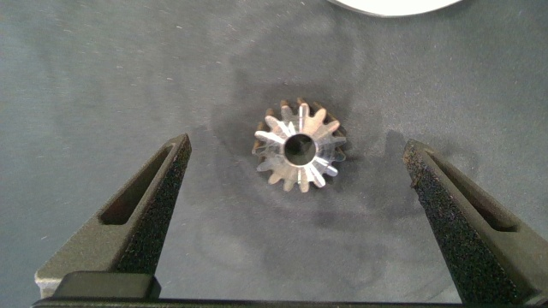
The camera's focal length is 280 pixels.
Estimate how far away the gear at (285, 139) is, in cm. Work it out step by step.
True span: about 4.0 cm
Endpoints: (258, 127), (332, 161)
Span in the image = sqrt((332 - 258)^2 + (161 - 127)^2) = 81 px
Depth = focal length * true span / span in the image = 280 * 4.0 / 81 = 13.8 cm
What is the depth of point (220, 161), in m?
0.152
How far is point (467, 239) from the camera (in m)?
0.080
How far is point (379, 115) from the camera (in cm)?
14.4
